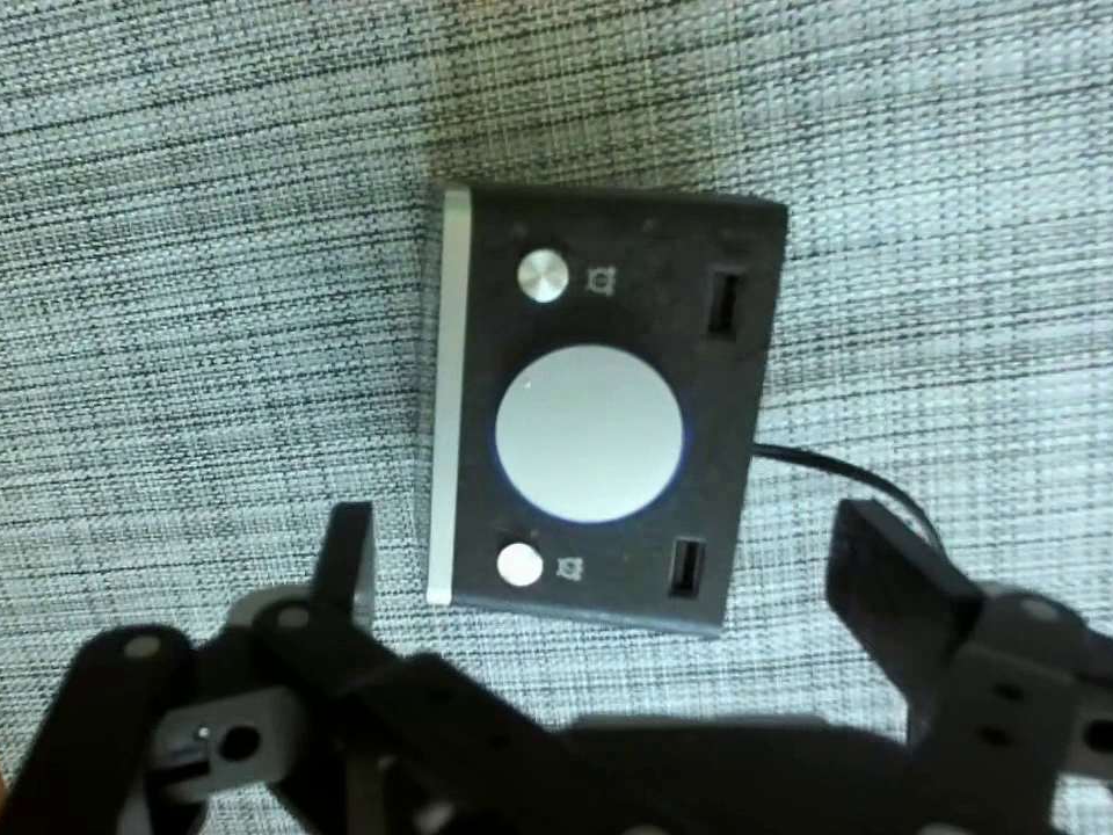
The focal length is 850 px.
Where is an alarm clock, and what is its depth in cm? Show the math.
Position in the image: (608, 419)
Endpoints: (586, 618), (615, 190)
Size in pixels = sqrt((615 - 586)^2 + (618 - 190)^2) = 429 px
Real size: about 9.3 cm
Distance from the camera = focal length * real size / size in pixels = 850 * 9.3 / 429 = 18.4 cm
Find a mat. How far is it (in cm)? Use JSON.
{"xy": [162, 348], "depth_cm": 25.8}
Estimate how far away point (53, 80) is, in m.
0.237
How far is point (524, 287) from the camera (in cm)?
17.1
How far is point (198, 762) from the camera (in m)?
0.113
